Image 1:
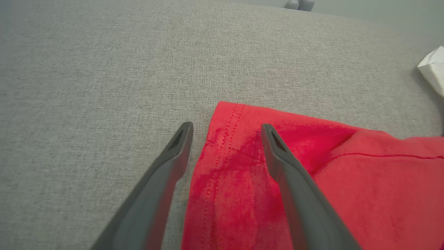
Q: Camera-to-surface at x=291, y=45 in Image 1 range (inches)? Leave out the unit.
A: 7.0
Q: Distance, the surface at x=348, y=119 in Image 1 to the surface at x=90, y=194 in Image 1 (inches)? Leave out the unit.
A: 7.5
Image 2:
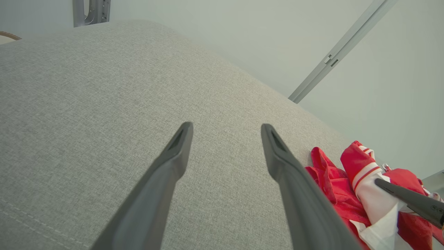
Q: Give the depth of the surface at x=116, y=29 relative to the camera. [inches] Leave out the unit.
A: 13.1
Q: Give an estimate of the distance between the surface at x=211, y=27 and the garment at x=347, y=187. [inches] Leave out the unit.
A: 27.4
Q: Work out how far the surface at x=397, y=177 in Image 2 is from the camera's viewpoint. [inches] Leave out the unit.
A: 9.7
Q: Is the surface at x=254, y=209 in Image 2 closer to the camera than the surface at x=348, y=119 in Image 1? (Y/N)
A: N
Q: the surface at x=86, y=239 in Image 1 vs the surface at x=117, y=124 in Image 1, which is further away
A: surface at x=117, y=124 in Image 1
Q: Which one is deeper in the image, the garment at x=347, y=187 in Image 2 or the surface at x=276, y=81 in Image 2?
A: surface at x=276, y=81 in Image 2
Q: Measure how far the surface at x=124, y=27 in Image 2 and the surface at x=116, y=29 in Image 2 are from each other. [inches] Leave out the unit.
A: 1.1
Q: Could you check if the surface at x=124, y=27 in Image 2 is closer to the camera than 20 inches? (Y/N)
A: Y
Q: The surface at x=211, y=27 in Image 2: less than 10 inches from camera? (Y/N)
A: N
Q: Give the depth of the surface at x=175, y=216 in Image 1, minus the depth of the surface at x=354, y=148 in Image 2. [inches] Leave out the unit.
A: -7.4
